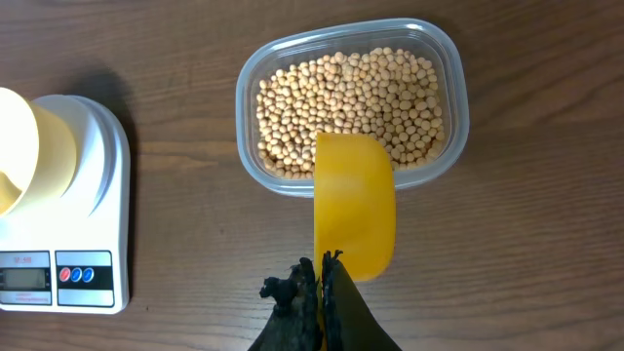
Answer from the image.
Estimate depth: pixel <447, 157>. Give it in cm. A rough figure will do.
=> 20 cm
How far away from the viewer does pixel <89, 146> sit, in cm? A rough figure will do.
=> 30 cm
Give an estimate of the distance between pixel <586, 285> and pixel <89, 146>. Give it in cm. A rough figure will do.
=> 44 cm
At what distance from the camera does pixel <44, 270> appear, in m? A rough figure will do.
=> 0.32 m
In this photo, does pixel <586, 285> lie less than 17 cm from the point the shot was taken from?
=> No
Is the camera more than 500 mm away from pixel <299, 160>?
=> No
